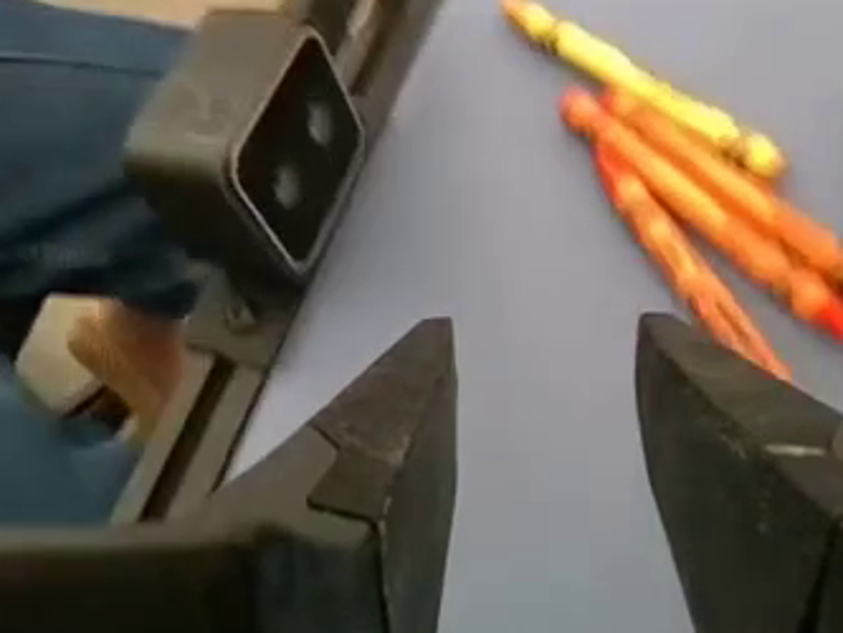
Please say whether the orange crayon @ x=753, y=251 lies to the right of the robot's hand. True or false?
true

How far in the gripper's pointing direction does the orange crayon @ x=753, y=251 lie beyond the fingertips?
approximately 80 mm

